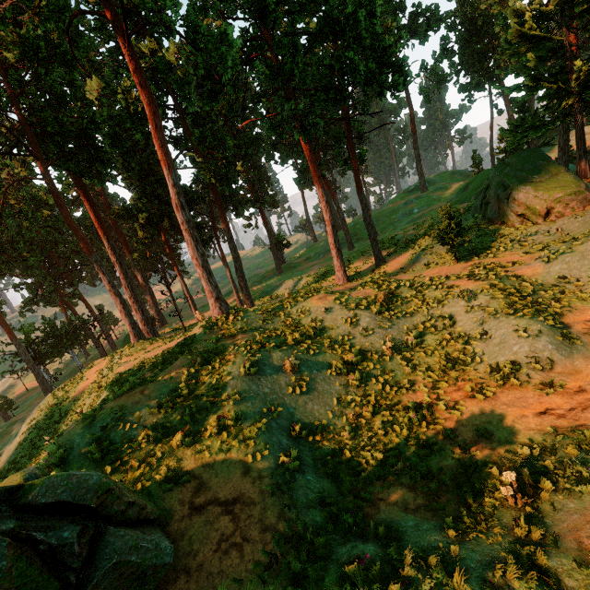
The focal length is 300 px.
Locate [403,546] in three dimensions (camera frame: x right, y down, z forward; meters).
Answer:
(2.13, 4.93, 5.79)

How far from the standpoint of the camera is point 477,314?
1194 centimetres

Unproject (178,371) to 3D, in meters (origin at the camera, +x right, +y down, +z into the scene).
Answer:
(-4.74, 3.13, 11.98)

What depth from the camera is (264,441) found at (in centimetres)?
892

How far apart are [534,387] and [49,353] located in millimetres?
55485

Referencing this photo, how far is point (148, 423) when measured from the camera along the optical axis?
10.0m

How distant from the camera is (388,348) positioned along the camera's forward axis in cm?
1234

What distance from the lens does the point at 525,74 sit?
17.6 meters

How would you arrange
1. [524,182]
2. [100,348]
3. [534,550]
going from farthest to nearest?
1. [100,348]
2. [524,182]
3. [534,550]

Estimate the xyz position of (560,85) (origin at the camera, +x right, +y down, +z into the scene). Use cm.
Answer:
(1572, -1244, 1750)

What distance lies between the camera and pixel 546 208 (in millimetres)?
16188

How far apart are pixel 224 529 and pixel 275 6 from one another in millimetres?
23037

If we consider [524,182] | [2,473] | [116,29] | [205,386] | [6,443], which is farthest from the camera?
[6,443]

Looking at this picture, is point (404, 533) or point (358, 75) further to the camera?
point (358, 75)

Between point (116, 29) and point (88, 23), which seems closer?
point (116, 29)

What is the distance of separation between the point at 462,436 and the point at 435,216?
28.0 m

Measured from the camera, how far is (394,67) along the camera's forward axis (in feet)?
67.8

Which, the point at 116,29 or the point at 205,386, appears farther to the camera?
the point at 116,29

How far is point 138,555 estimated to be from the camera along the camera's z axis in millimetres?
5211

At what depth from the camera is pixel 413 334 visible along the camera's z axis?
1247 centimetres

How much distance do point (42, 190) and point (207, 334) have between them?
35458 mm

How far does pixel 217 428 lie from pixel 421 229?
2641cm

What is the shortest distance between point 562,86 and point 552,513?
2306 centimetres
